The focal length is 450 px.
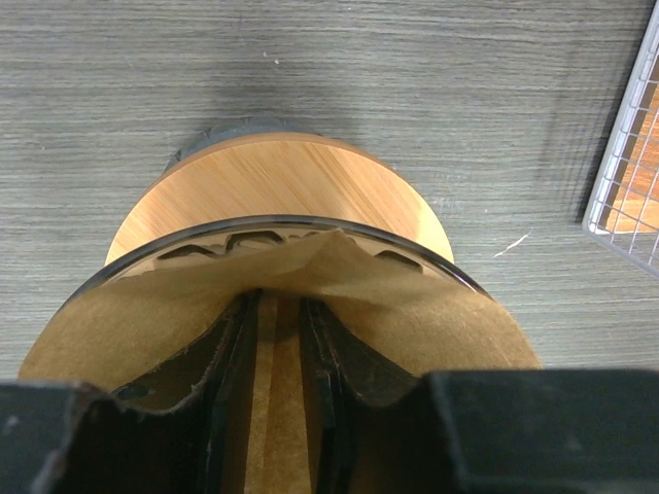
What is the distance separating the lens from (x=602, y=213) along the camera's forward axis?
0.268m

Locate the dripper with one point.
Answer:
(265,220)

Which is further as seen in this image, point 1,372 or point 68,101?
point 1,372

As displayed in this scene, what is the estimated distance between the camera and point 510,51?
22.7 centimetres

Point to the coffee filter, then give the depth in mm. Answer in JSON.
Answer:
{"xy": [131, 329], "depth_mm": 114}

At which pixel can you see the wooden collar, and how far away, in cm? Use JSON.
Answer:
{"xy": [284, 180], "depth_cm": 13.0}

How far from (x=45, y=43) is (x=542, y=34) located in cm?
23.6

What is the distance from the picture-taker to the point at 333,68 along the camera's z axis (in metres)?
0.217

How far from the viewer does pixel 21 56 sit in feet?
0.630

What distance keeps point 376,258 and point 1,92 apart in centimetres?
20.1

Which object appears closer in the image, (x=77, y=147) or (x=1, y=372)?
(x=77, y=147)

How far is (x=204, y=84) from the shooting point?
0.211 metres

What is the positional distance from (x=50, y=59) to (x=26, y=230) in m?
0.093

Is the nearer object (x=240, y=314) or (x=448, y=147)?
(x=240, y=314)

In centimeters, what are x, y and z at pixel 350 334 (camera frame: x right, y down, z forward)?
(0.5, 2.0, 10.4)

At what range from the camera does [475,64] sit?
227 mm

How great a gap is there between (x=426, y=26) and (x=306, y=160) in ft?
0.416

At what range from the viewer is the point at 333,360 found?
3.47 inches

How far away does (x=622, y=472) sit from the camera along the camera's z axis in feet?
0.103

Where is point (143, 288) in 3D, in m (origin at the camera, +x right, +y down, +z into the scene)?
(-0.050, 0.011, 0.114)
